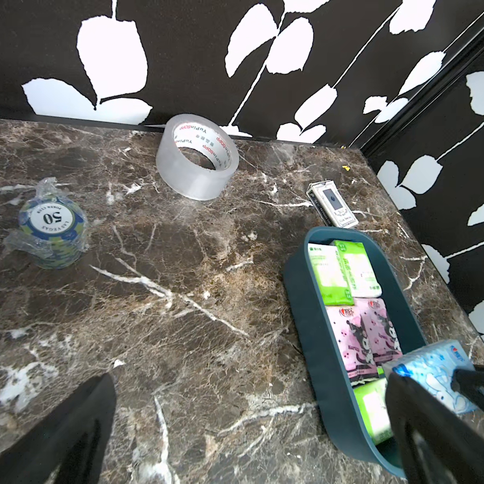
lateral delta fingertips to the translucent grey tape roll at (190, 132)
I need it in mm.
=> left: 87 mm
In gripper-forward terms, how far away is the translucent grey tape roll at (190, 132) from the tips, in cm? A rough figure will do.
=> 33 cm
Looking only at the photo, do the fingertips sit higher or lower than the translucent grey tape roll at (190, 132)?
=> lower
